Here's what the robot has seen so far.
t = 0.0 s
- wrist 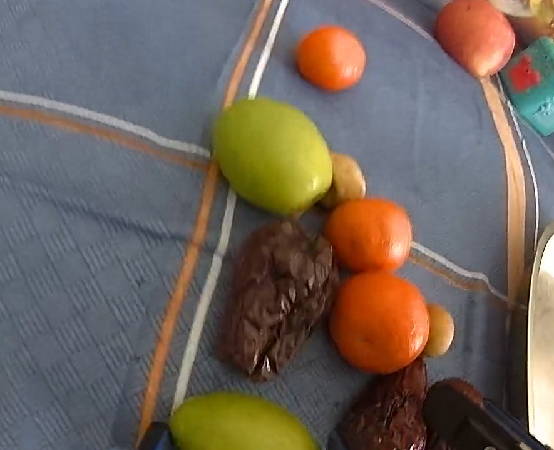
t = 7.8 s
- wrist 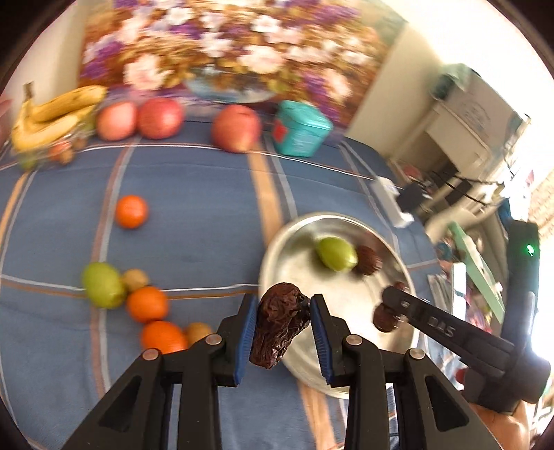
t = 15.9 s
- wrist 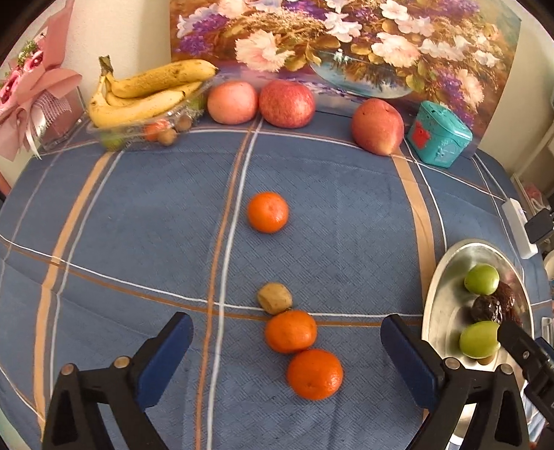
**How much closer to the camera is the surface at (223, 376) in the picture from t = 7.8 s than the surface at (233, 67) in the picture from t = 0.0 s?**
11.6cm.

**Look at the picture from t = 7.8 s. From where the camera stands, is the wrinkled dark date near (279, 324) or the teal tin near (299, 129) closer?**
The wrinkled dark date.

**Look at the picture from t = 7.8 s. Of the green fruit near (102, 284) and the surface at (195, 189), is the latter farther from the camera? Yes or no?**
Yes.

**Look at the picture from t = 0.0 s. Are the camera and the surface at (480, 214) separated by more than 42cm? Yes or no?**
No.

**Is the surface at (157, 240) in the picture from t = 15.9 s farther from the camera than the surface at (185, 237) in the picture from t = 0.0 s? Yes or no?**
Yes.

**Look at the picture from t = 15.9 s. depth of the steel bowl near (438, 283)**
15.2cm.

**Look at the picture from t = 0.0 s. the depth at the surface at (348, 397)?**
13.9cm.

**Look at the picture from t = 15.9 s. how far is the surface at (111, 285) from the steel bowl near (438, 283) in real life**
29.6cm.

